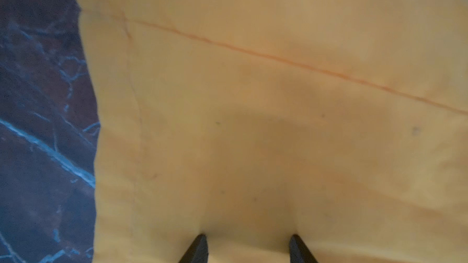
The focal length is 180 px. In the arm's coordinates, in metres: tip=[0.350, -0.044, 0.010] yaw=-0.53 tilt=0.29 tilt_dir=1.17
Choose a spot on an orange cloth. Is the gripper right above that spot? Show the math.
Orange cloth: pixel (306, 112)
Spot straight below the gripper: (248, 244)
Gap right in the image: about 0.028 m
Gap up in the image: about 0.067 m
Image right, in the arm's axes = (cos(yaw), sin(yaw)) = (cos(-0.53), sin(-0.53)) = (0.863, -0.506)
Image up, in the arm's axes = (-sin(yaw), cos(yaw)) = (0.506, 0.863)
Move = gap right * image right + gap up * image up = 0.028 * (0.863, -0.506) + 0.067 * (0.506, 0.863) = (0.058, 0.044) m
New position = tip + move = (0.350, -0.044) + (0.058, 0.044) = (0.408, 0.000) m
Distance to move = sqrt(0.058^2 + 0.044^2) = 0.073 m
Lined up (within 0.02 m)? 0.073 >= 0.02, so no
